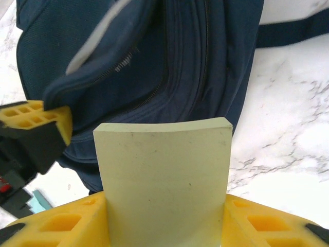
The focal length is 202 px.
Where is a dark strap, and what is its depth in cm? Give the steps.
Pixel: (293, 33)
Opposite edges: (291, 21), (296, 42)
Size in the image = √((296 − 291)² + (42 − 21)²) = 22 px
True size ≈ 2.2 cm
Depth = focal length × true size ÷ size in the image = 202 × 2.2 ÷ 22 = 20.2 cm
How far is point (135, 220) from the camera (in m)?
0.082
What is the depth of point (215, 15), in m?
0.169
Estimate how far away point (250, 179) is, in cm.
22.4
